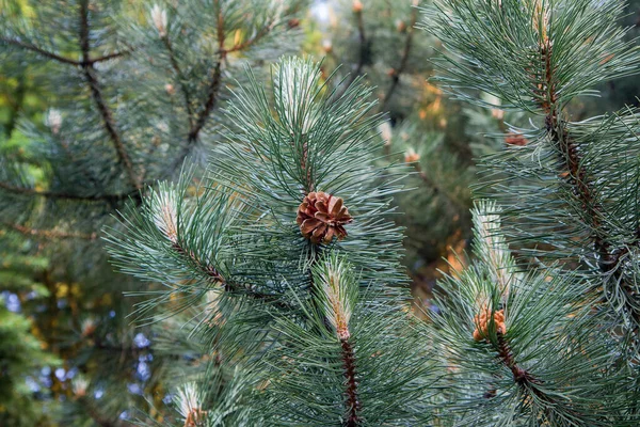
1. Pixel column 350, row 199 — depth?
~119.9cm
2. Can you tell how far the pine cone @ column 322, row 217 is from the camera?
~110.7cm
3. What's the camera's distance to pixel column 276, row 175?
~113.2cm
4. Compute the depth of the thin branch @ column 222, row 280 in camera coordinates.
~114.1cm
